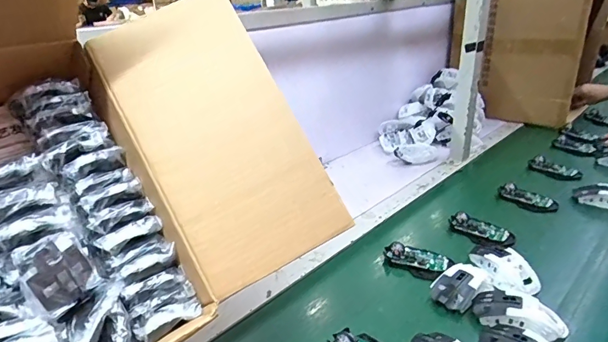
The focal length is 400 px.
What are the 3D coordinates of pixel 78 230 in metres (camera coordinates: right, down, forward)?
(-0.254, 0.067, 0.455)

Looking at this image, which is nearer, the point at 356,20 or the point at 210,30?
the point at 210,30

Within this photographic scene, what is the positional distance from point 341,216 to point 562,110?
1002mm

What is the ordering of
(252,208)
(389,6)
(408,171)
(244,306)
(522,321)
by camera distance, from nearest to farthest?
(252,208) → (522,321) → (244,306) → (408,171) → (389,6)

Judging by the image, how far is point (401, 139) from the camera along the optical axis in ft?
3.745

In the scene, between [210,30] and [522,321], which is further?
[522,321]

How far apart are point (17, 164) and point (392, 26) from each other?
99.9cm

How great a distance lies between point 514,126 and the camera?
1.237 metres

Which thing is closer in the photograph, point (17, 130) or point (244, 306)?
point (17, 130)

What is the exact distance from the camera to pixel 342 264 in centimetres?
69.0

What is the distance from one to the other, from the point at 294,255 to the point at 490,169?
96.7 centimetres

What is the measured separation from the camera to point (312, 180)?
47.0 centimetres

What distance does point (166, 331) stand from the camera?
42.8 cm

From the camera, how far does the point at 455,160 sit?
3.406ft

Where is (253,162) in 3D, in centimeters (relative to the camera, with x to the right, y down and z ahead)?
(-5.9, -1.0, 47.2)

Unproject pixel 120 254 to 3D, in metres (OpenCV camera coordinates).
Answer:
(-0.203, 0.092, 0.447)

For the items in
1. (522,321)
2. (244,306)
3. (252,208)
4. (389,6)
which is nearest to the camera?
(252,208)

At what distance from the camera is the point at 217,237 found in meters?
0.450

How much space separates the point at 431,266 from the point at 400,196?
0.851 feet

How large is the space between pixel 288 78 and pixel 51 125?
36.64 inches

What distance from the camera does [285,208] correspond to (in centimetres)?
46.6

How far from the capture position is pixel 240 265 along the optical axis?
1.472 feet

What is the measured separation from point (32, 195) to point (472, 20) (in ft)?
3.008
